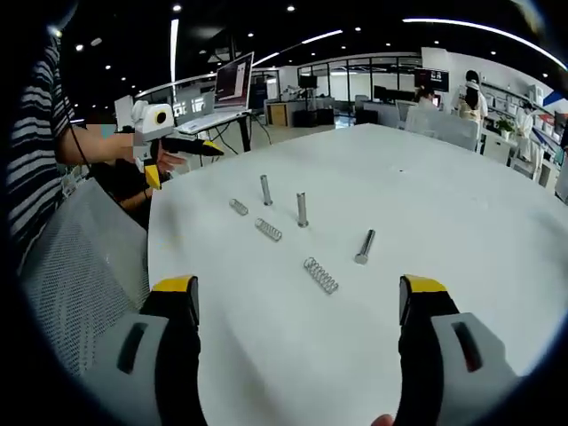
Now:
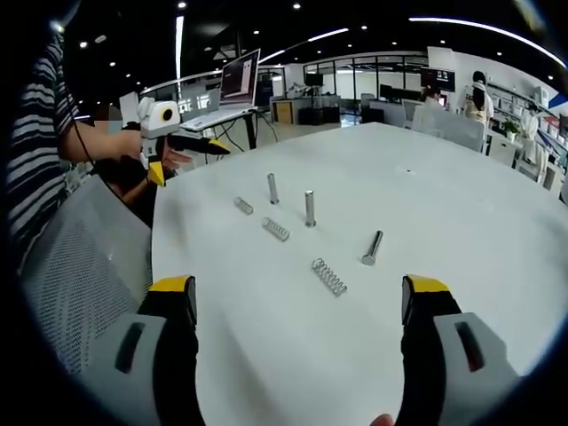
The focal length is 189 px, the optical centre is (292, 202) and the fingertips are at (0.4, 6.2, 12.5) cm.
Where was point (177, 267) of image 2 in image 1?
[173, 269]
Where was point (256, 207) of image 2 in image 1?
[251, 208]
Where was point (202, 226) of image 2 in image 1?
[198, 228]
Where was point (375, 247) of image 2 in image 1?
[367, 246]
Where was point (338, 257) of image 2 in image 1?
[331, 257]
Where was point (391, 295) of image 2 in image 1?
[385, 294]
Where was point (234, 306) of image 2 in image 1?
[233, 305]
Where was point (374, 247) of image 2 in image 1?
[366, 245]
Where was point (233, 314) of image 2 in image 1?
[232, 313]
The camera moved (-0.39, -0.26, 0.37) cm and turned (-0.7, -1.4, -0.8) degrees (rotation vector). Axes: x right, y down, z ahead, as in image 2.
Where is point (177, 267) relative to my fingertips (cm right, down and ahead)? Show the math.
Match in image 1: (173, 269)
Lens distortion: too large to triangulate
Depth ≈ 23.3 cm
Right of the camera ≈ -17.1 cm
Down from the camera ≈ 9.7 cm
Offset = (right, down, depth) − fingertips = (-17.1, 9.7, 23.3) − (0.4, 6.2, 12.5) = (-17.5, 3.5, 10.8) cm
Would the fingertips close on that exact spot? no
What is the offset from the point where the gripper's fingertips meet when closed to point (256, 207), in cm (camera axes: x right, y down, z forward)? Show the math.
Match in image 1: (251, 208)
Lens distortion: small
With the camera's turn undone = (251, 208) rotated by (0.7, 1.4, 0.8) degrees = (256, 205)
Parallax in y = 205 − 207 = -2 px, too small to triangulate
Depth ≈ 36.9 cm
Right of the camera = (x − centre x) × depth ÷ focal length = (256 − 292) × 36.9 ÷ 189 = -7.0 cm
Down from the camera = (y − centre y) × depth ÷ focal length = (207 − 202) × 36.9 ÷ 189 = 1.0 cm
Offset = (right, down, depth) − fingertips = (-7.0, 1.0, 36.9) − (0.4, 6.2, 12.5) = (-7.4, -5.2, 24.4) cm
Would the fingertips close on that exact spot? no
